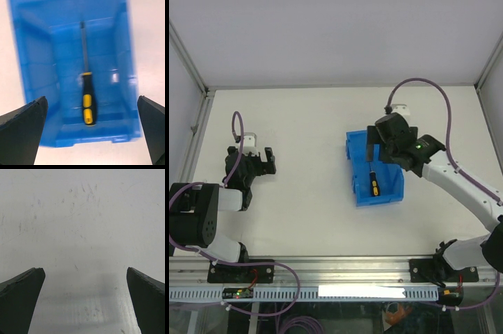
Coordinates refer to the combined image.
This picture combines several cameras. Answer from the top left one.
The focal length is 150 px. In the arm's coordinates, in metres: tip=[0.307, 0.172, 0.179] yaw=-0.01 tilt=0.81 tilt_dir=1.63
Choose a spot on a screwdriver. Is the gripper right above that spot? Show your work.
Screwdriver: at (88, 101)
Where the gripper would land: (99, 84)
Offset right in the image: about -0.021 m
Offset up in the image: about -0.031 m
Image right, in the arm's axes = (cos(yaw), sin(yaw)) = (cos(-0.01), sin(-0.01)) = (1.000, -0.010)
Image up, in the arm's axes = (-sin(yaw), cos(yaw)) = (0.010, 1.000)
Move = offset right * image right + offset up * image up = -0.021 * (1.000, -0.010) + (-0.031) * (0.010, 1.000) = (-0.021, -0.031) m
Goal = tip + move = (0.307, 0.172) + (-0.021, -0.031) = (0.286, 0.141) m
Distance to move = sqrt((-0.021)^2 + (-0.031)^2) = 0.037 m
Lined up (within 0.02 m)? 0.037 >= 0.02, so no
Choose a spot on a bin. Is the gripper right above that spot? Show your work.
Bin: at (35, 72)
Where the gripper would land: (99, 84)
Offset right in the image: about -0.095 m
Offset up in the image: about 0.024 m
Image right, in the arm's axes = (cos(yaw), sin(yaw)) = (cos(-0.01), sin(-0.01)) = (1.000, -0.010)
Image up, in the arm's axes = (-sin(yaw), cos(yaw)) = (0.010, 1.000)
Move = offset right * image right + offset up * image up = -0.095 * (1.000, -0.010) + 0.024 * (0.010, 1.000) = (-0.095, 0.025) m
Goal = tip + move = (0.307, 0.172) + (-0.095, 0.025) = (0.212, 0.197) m
Distance to move = sqrt((-0.095)^2 + 0.025^2) = 0.098 m
Lined up (within 0.02 m)? 0.098 >= 0.02, so no
